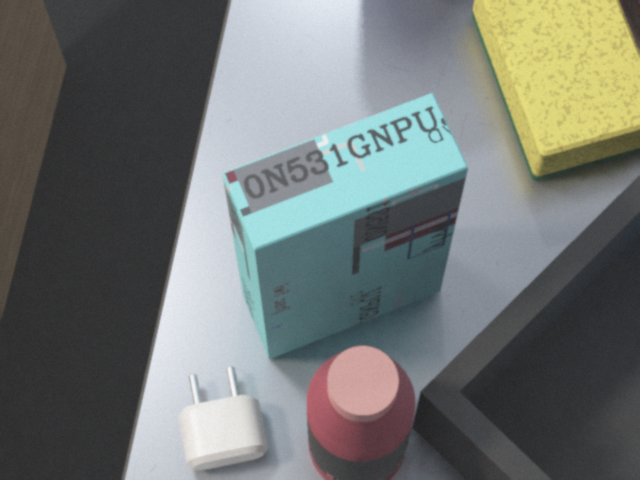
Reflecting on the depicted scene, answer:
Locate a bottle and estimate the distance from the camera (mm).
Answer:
(359, 415), 666 mm

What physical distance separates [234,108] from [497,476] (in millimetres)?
252

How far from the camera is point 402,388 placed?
69.5 centimetres

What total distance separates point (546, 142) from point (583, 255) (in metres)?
0.08

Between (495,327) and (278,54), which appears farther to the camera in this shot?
(278,54)

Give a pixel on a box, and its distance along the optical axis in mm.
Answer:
(346, 223), 657 mm

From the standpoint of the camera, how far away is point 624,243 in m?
0.80

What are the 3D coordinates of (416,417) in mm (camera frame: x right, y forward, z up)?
(47, 768, -86)

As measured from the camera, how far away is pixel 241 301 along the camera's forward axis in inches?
32.07

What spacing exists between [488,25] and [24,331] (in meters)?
0.97

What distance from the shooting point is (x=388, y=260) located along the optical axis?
72.9 centimetres

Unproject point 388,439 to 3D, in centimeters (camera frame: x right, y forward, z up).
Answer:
(3.0, 69.5, -8.7)

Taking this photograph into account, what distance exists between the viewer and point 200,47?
1798 mm

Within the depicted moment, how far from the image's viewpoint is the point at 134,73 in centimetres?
178.8

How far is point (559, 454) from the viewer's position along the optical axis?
0.79 m

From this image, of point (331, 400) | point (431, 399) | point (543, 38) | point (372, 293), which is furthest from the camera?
point (543, 38)

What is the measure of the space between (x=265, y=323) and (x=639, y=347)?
0.20 m

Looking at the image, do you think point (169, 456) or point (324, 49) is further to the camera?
point (324, 49)

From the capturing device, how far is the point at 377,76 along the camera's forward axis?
85.6 centimetres
